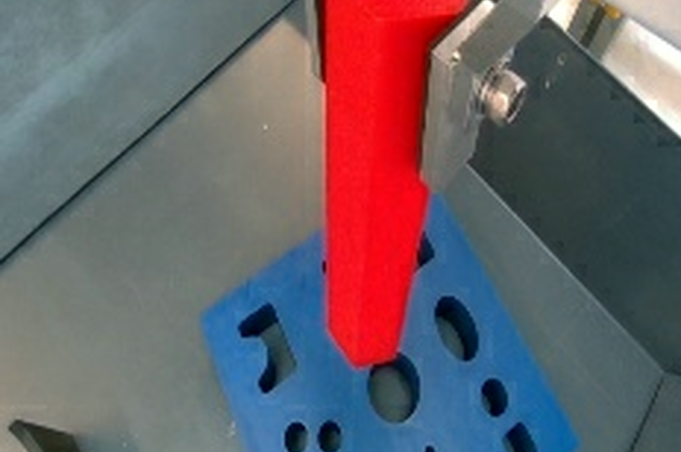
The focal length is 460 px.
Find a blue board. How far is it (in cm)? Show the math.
Pixel: (432, 450)
Opposite edges: (248, 451), (528, 352)
Span in the image = √((528 − 248)² + (451 − 352)²) = 297 px
Physical span ≈ 23.5 cm
Distance from the camera = focal length × physical span / span in the image = 460 × 23.5 / 297 = 36.4 cm
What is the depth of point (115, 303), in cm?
43.4
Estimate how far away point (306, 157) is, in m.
0.498
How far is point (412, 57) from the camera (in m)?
0.122
